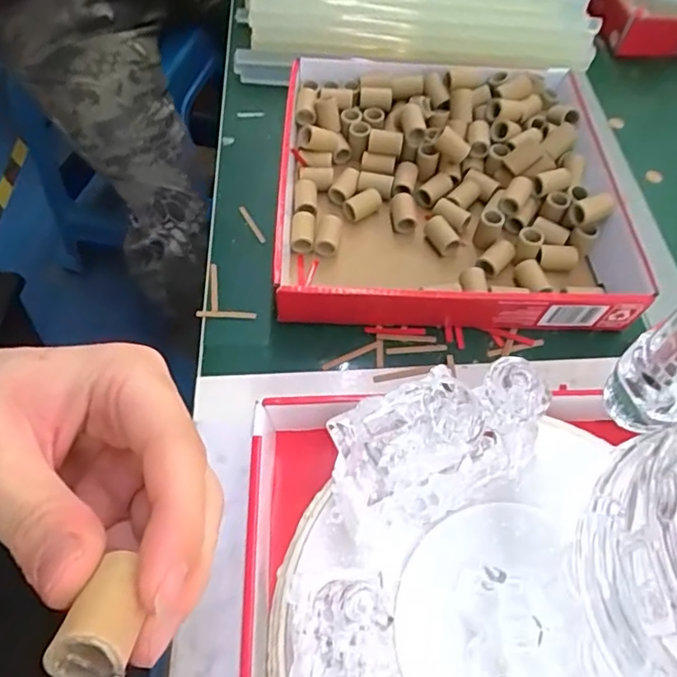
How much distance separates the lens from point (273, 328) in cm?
36.5

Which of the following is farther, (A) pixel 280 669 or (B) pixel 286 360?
(B) pixel 286 360

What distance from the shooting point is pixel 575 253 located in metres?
0.383

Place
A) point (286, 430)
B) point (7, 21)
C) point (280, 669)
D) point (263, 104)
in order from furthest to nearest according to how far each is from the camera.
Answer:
1. point (7, 21)
2. point (263, 104)
3. point (286, 430)
4. point (280, 669)

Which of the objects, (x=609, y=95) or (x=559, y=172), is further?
(x=609, y=95)

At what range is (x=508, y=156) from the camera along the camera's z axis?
0.415 m

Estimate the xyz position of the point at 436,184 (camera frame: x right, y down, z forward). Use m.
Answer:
(0.075, -0.117, 0.418)

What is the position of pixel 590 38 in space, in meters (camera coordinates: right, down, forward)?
(0.223, -0.265, 0.487)

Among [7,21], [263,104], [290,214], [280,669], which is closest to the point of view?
[280,669]

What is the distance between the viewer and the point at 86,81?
2.458 ft

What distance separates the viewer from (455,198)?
0.414m

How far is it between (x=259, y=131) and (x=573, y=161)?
0.257 metres

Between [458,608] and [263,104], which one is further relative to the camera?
[263,104]

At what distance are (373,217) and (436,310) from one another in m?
0.114

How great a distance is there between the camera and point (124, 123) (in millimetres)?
747

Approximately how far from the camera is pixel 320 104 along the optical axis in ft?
1.404

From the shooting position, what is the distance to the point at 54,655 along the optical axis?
0.389ft

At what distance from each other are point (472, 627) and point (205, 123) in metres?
1.325

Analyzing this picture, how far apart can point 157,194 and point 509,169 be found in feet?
1.645

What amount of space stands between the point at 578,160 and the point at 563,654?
331 mm

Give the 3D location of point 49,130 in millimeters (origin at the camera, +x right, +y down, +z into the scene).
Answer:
(-593, -426, 1129)

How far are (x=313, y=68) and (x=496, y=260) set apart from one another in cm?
22.9

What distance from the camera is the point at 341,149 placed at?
43.7 cm
